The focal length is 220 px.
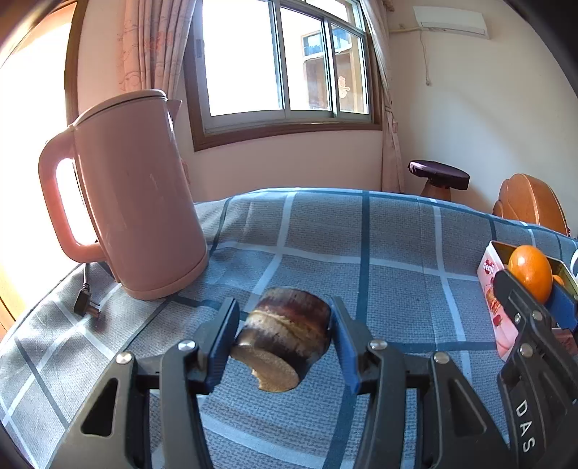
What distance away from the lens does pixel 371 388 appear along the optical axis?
0.061 metres

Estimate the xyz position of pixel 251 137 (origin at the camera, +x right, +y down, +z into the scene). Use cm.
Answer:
(-16.1, -56.3, 103.8)

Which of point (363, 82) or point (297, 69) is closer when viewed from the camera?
point (297, 69)

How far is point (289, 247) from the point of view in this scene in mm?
279

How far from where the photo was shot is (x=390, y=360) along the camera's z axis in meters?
0.065

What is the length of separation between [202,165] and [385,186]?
190.8 centimetres

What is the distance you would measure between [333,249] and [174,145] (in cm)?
22.8

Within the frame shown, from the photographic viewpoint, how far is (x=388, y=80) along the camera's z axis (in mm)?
1505

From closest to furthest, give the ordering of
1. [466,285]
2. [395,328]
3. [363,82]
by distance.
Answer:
1. [395,328]
2. [466,285]
3. [363,82]

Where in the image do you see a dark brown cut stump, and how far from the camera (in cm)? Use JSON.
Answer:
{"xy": [287, 334], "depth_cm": 8.5}

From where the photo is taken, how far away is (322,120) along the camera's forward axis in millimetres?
1364

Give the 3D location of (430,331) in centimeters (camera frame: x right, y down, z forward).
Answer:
(13.6, 7.8, 16.0)

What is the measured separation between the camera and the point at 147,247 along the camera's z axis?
0.207m

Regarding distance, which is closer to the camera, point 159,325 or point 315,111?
point 159,325

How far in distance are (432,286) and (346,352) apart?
0.192 metres

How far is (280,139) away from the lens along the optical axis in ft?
3.812

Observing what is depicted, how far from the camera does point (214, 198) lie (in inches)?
40.71

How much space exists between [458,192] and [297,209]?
7.934 feet
